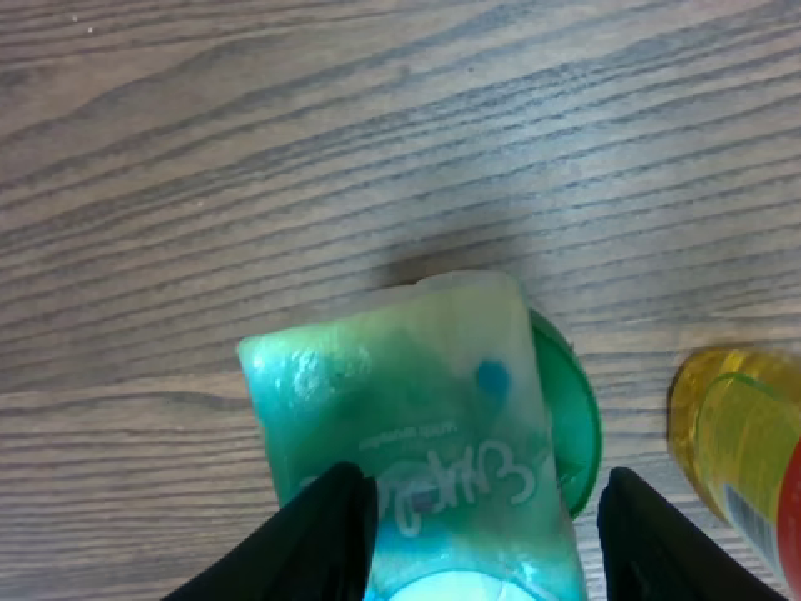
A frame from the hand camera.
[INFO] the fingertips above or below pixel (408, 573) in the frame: Above.
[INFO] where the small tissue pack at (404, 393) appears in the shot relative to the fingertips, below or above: Above.
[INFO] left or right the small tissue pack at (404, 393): Left.
